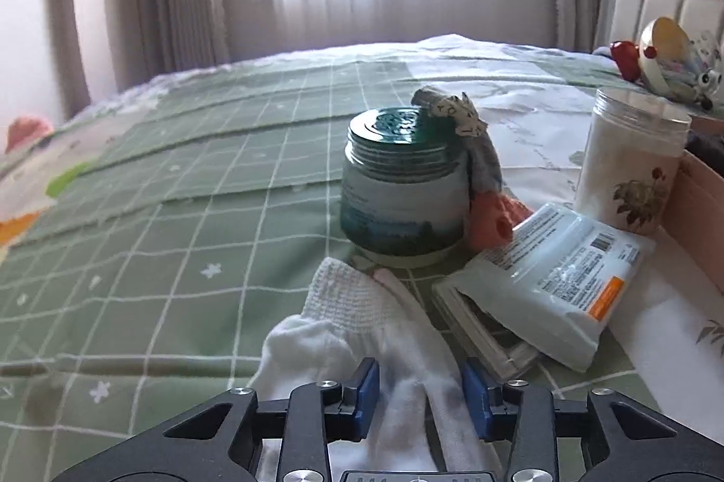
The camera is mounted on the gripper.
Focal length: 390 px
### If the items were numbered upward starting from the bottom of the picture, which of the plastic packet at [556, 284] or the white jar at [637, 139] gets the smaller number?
the plastic packet

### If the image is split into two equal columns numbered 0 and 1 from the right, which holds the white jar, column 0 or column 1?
column 0

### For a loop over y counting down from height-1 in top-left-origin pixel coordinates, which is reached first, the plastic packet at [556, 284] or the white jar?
the plastic packet

